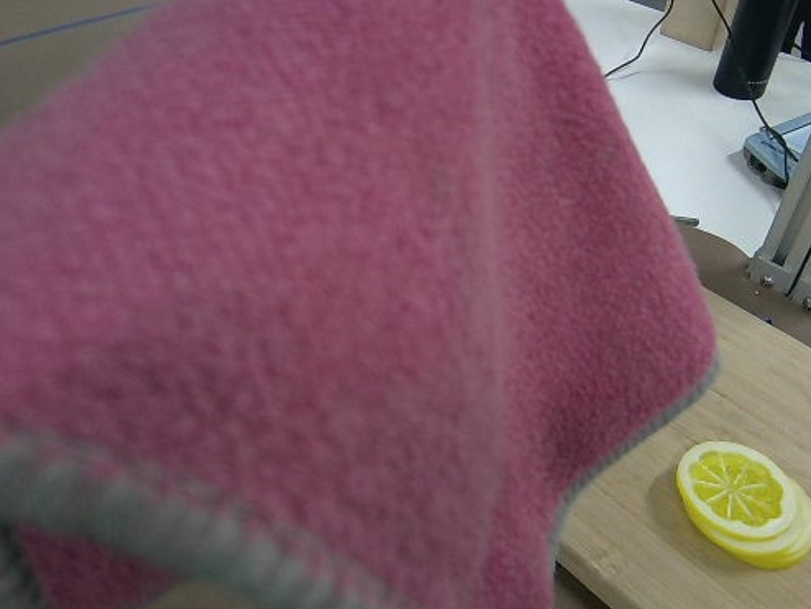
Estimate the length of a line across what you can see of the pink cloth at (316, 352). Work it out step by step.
Real span ~ 13.1 cm
Edge pixels: (13, 607), (613, 104)
Span in the image = sqrt((613 - 13)**2 + (607 - 104)**2) = 783 px
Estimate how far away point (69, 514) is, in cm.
8.3
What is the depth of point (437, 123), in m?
0.119
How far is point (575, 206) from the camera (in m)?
0.153
